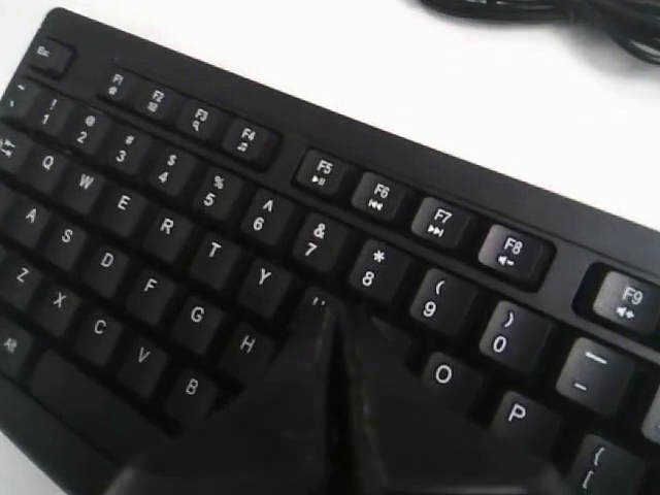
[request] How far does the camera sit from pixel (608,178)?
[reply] Approx. 15.1 centimeters
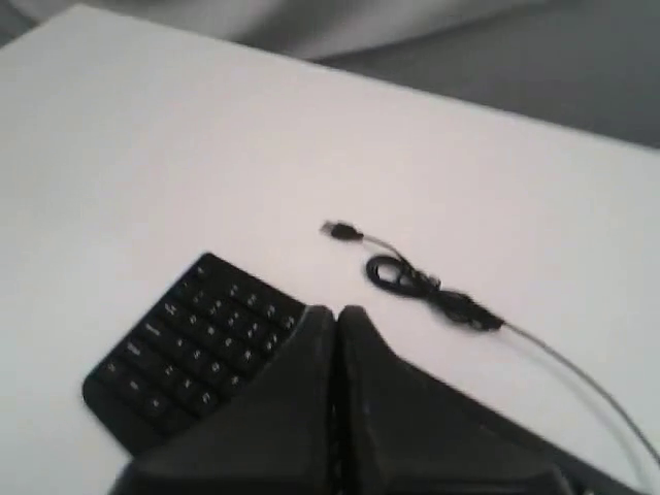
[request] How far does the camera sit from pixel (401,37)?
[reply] Approx. 77.2 centimeters
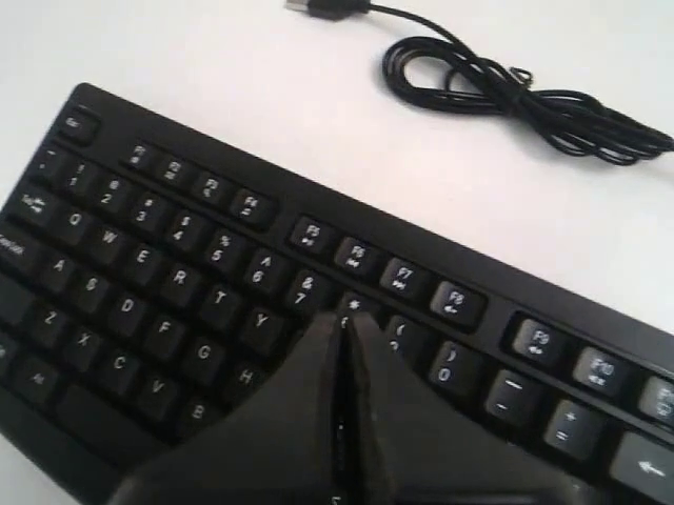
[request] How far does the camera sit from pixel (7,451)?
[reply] Approx. 21.9 centimeters
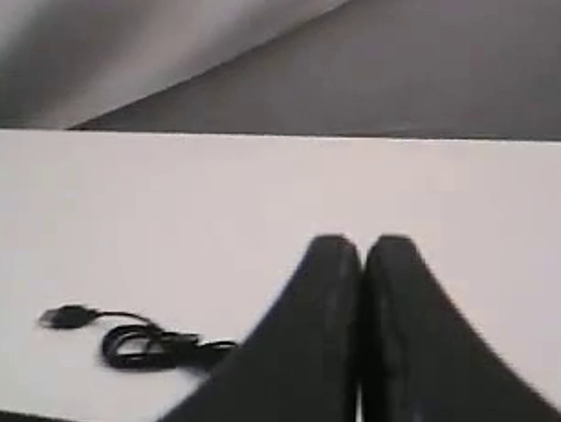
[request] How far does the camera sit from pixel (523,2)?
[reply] Approx. 83.1 centimeters
